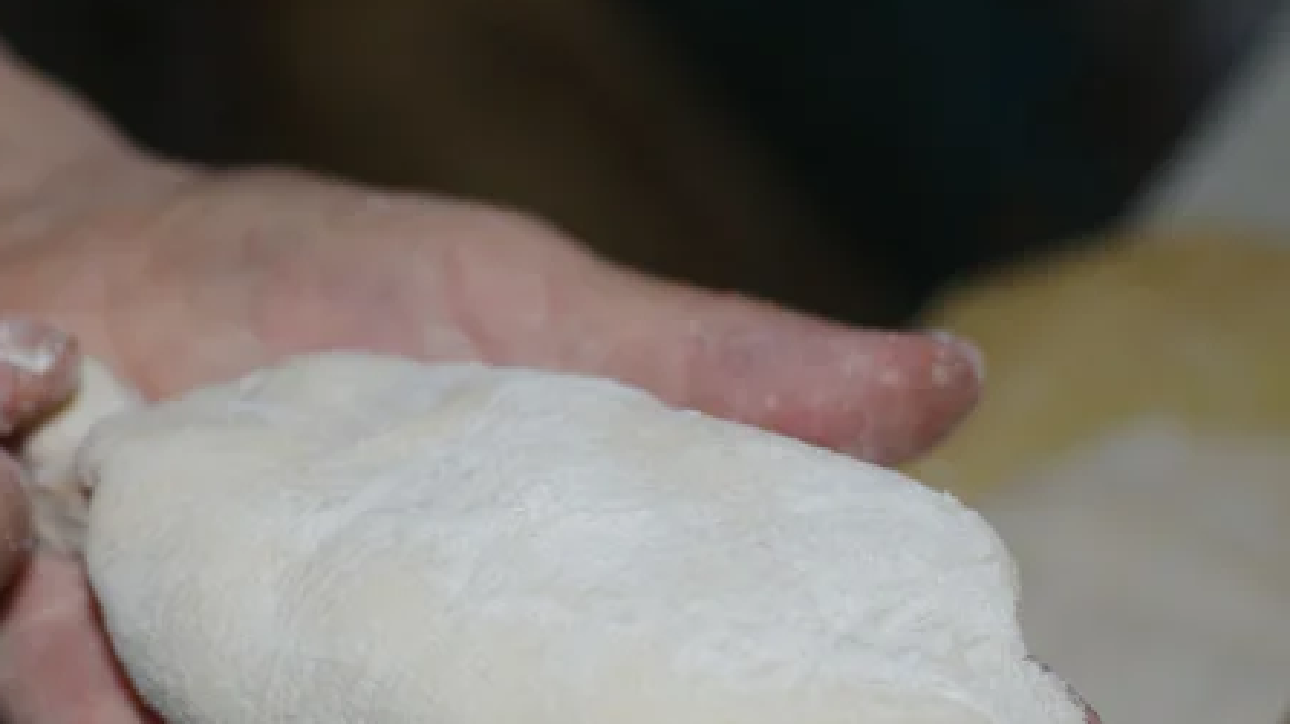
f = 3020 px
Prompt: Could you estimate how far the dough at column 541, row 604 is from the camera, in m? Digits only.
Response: 0.362

